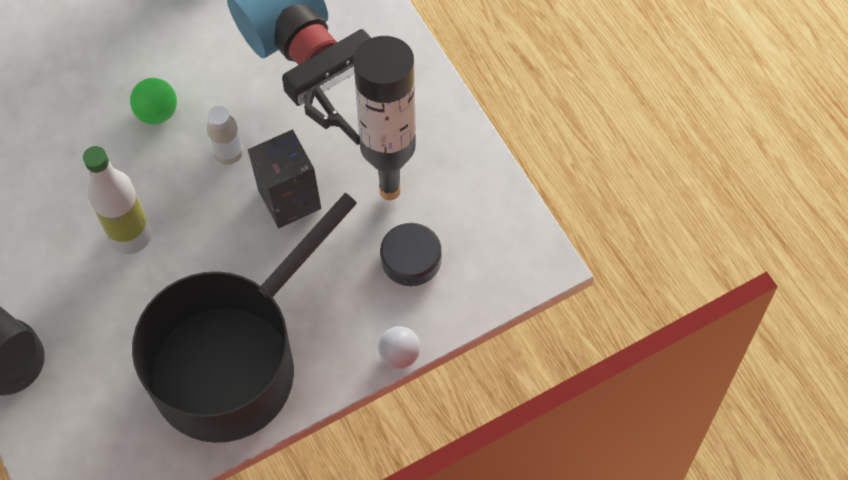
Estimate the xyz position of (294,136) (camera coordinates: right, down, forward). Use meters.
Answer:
(-0.176, -0.141, 2.022)

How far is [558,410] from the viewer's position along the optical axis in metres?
1.489

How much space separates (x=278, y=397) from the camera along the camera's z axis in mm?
1938

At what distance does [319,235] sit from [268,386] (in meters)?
0.212

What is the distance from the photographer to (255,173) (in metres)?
2.056

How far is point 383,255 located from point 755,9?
4.243 ft

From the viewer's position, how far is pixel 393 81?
1.832m

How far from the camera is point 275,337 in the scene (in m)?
2.024

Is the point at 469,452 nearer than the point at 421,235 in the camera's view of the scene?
Yes

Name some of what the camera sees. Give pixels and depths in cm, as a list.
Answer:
- bottle [116, 204]: 195.9 cm

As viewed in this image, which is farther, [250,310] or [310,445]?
[310,445]

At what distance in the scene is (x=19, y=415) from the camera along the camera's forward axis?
1987 millimetres

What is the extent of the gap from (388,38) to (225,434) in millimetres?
554

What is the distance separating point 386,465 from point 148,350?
0.736 metres

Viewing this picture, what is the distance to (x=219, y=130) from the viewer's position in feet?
6.788

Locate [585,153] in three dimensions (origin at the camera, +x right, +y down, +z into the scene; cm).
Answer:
(31.1, -16.7, 286.0)

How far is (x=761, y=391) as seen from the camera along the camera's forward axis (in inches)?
104.16

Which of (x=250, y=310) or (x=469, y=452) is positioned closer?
(x=469, y=452)
